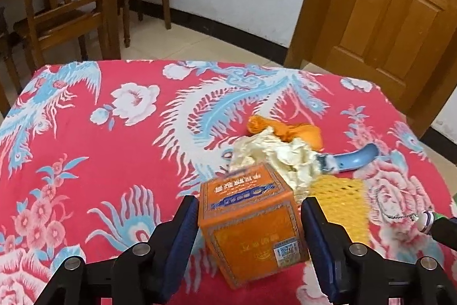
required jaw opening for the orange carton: 4.6 cm.
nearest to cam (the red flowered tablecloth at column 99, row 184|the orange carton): The orange carton.
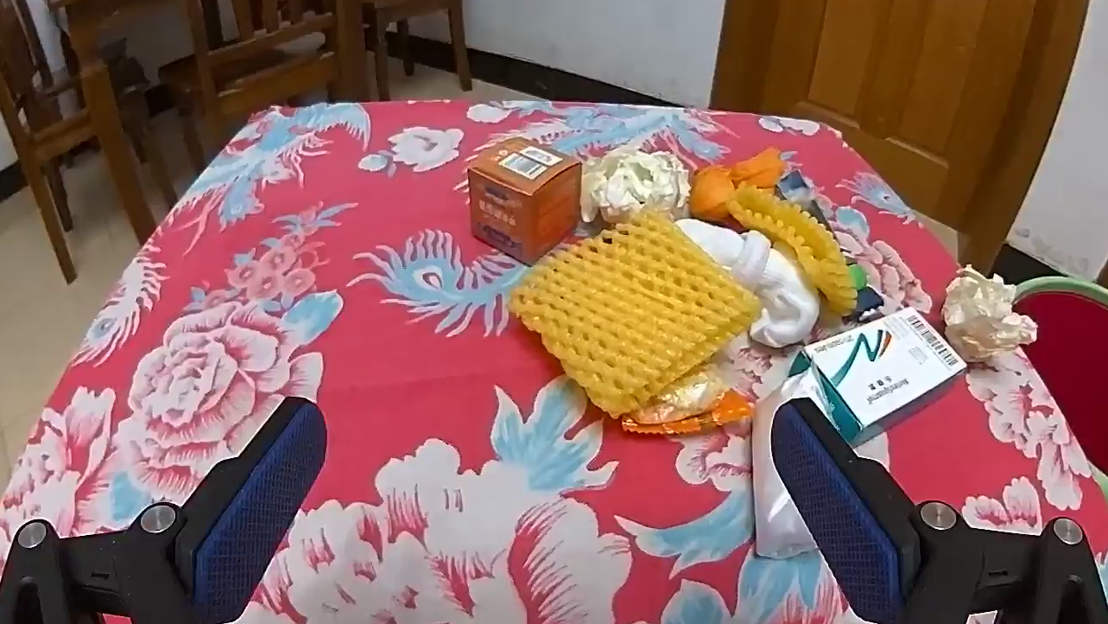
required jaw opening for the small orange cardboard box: 6.0 cm.
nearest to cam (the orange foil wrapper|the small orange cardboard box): The orange foil wrapper.
